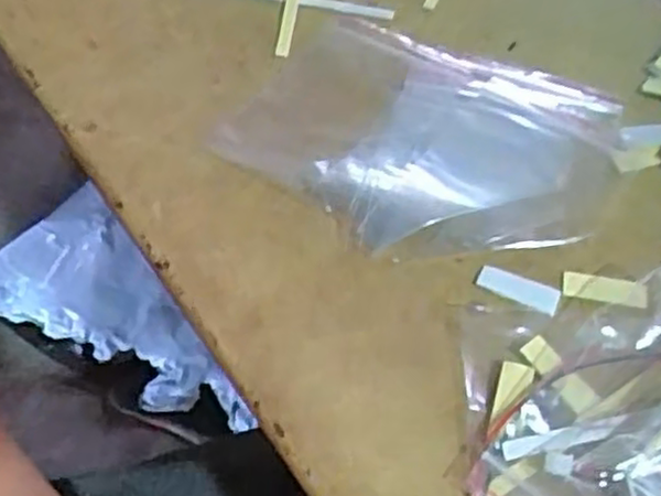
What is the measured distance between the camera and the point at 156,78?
0.337 meters

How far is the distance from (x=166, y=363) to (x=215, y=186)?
2.591 ft

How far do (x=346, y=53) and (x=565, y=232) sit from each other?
0.128 metres

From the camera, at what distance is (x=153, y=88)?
333 millimetres

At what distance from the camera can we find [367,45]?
347 millimetres

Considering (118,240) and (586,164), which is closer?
(586,164)

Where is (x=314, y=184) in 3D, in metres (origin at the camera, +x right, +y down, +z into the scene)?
(-0.006, -0.024, 0.296)

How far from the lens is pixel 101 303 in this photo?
1.102 meters

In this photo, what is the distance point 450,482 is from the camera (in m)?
0.233

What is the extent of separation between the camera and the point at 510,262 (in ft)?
0.906

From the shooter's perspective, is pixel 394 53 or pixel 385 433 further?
pixel 394 53

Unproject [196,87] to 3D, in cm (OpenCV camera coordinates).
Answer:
(-5.6, -6.8, 33.4)

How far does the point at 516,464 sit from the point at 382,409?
0.140ft

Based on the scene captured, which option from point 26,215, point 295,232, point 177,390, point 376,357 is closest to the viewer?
point 376,357

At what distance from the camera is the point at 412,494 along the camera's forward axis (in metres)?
0.232

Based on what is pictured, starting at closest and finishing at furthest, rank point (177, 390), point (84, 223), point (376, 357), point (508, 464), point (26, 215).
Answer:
point (508, 464)
point (376, 357)
point (177, 390)
point (84, 223)
point (26, 215)

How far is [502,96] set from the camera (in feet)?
1.043

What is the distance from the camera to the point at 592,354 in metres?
0.250

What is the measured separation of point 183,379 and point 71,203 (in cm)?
31.6

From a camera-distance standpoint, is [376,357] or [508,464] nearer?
[508,464]

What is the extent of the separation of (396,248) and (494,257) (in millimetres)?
35

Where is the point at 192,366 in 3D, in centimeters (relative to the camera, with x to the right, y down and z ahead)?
(-18.4, 15.8, 106.5)

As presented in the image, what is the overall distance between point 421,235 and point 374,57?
99mm
